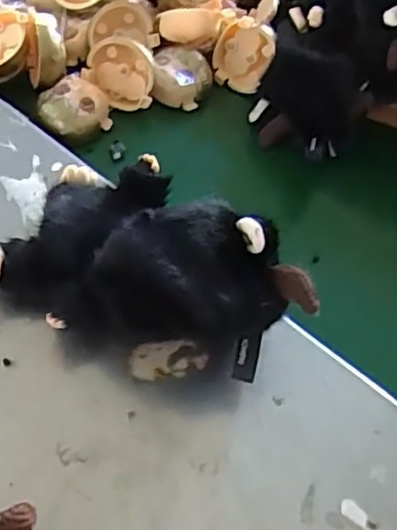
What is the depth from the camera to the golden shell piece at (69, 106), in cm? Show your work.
Edges: (36, 106), (109, 106)
True size parallel to the image plane ≈ 4.9 cm
Size in pixels = 109 − 36 = 73 px
Focal length ≈ 650 px
Distance = focal length × true size ÷ size in pixels = 650 × 4.9 ÷ 73 = 43.6 cm
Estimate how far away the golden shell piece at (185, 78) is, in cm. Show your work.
Edges: (182, 46), (182, 110)
True size parallel to the image plane ≈ 4.5 cm
Size in pixels = 110 − 46 = 64 px
Distance = focal length × true size ÷ size in pixels = 650 × 4.5 ÷ 64 = 45.7 cm
